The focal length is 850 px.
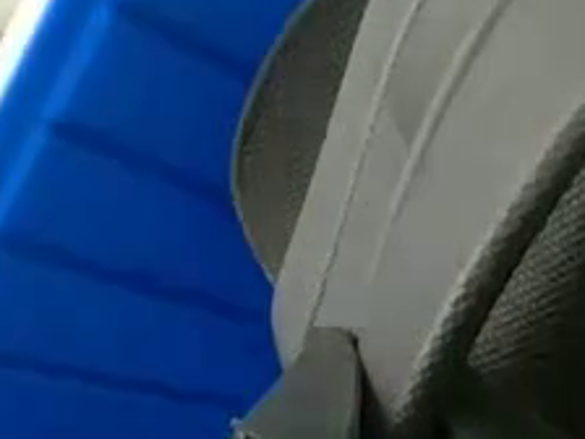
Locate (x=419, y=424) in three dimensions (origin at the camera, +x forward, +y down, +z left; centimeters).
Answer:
(8.1, 1.9, -1.2)

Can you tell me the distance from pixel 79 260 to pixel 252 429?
14.7 centimetres

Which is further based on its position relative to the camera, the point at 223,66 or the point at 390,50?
the point at 223,66

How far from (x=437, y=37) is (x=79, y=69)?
0.111 meters

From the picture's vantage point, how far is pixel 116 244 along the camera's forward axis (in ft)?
0.709

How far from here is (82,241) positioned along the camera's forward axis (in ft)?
0.694

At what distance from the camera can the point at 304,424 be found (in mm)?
77

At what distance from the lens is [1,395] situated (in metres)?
0.221

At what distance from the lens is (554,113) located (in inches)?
3.05

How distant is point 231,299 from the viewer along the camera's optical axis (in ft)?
0.796

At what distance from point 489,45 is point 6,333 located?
0.160 m

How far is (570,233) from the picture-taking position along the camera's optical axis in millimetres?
129

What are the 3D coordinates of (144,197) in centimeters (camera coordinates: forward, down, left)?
(21.3, -0.6, 3.7)

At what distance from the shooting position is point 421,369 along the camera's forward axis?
82mm

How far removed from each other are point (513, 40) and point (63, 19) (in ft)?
0.410

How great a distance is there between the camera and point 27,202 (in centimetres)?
20.1

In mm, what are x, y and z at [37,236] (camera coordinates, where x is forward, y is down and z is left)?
(206, 4, 62)

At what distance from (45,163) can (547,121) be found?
0.478 ft

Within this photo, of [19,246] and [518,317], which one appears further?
[19,246]
